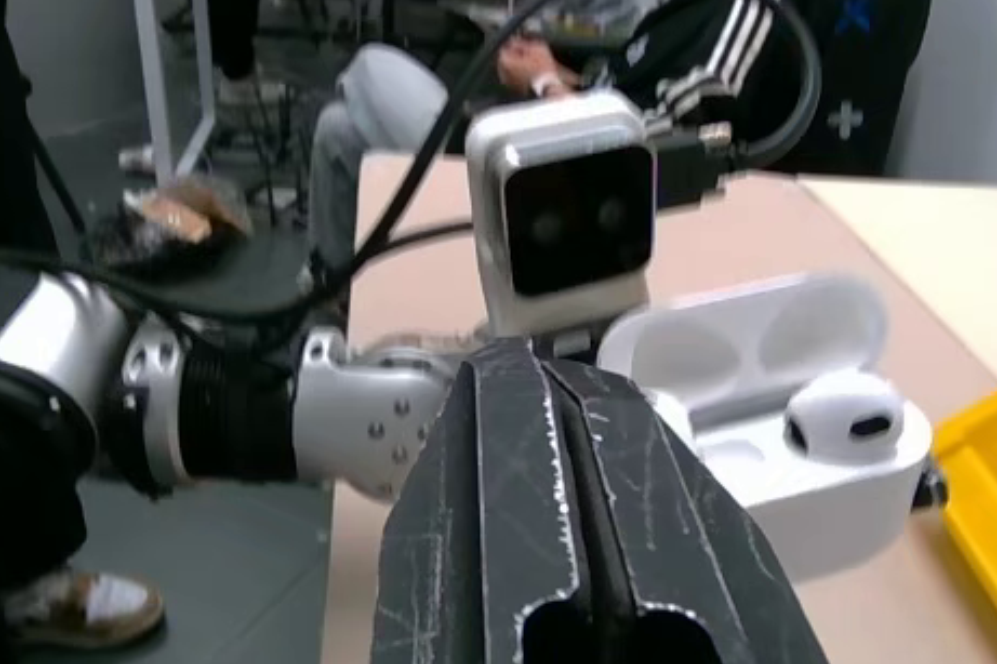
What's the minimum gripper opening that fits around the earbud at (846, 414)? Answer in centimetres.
1.9 cm.
